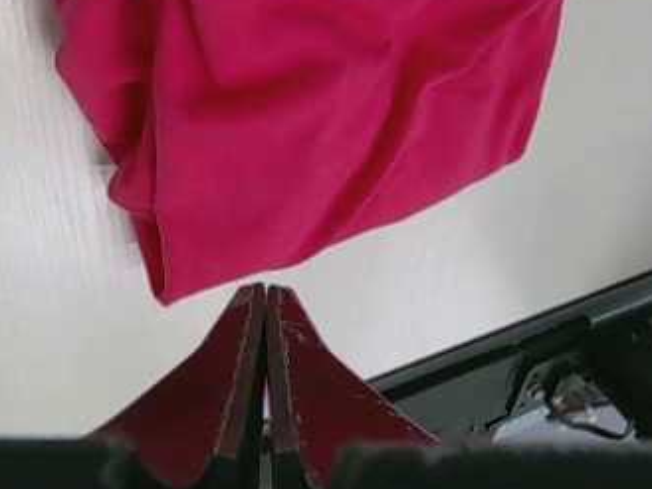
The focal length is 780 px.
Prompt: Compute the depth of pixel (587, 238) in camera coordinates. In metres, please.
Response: 0.515

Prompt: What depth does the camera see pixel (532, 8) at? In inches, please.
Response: 10.5

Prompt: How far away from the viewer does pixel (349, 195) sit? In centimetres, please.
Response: 30.1

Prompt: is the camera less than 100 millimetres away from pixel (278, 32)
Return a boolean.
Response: false

